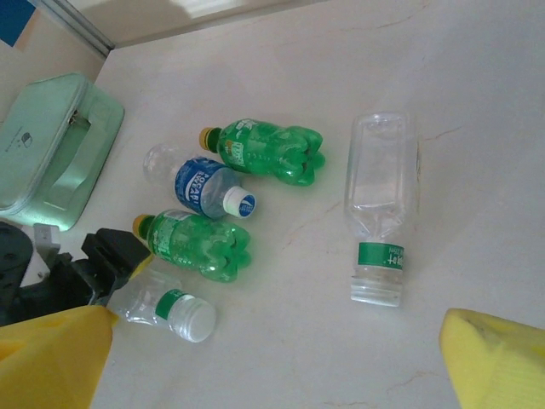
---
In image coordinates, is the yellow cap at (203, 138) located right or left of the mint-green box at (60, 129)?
right
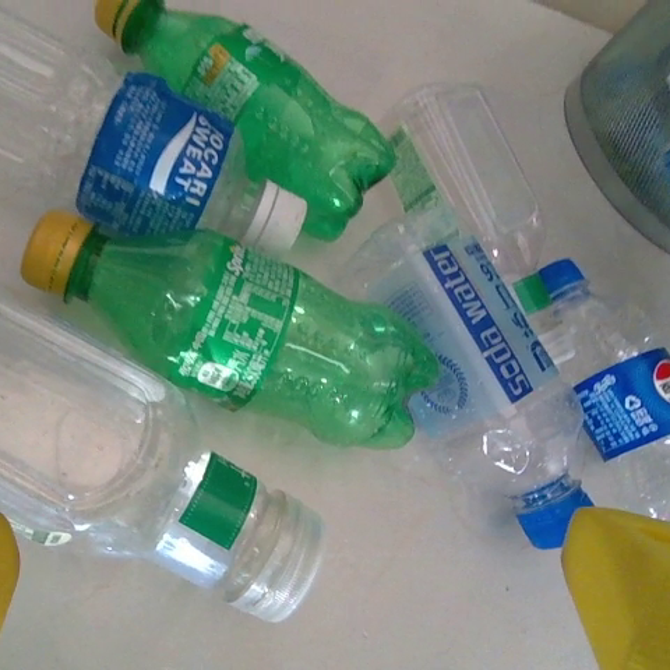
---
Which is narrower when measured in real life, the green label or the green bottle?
green label
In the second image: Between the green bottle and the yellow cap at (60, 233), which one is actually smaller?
yellow cap
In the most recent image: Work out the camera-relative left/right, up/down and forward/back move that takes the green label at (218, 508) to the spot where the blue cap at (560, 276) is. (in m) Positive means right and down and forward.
(0.178, -0.087, 0.140)
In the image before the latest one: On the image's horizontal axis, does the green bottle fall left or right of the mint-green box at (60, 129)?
right
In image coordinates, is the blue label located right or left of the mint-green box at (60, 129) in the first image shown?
right
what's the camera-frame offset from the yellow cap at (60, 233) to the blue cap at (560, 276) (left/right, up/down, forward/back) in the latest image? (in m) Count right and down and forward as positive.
(0.235, 0.002, 0.119)
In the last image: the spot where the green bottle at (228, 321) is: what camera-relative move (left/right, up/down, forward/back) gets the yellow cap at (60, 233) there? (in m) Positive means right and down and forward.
(0.059, 0.031, -0.003)
